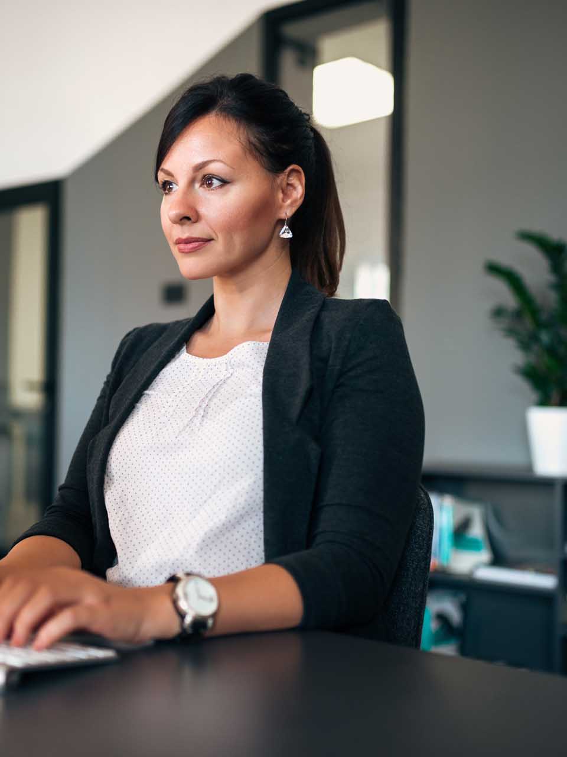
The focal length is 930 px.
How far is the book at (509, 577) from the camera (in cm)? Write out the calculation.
Endpoints: (472, 572), (558, 582)
True size ≈ 29.2 cm
Size in the image = √((558 − 472)² + (582 − 572)²) = 87 px
Depth = focal length × true size ÷ size in the image = 930 × 29.2 ÷ 87 = 312.1 cm
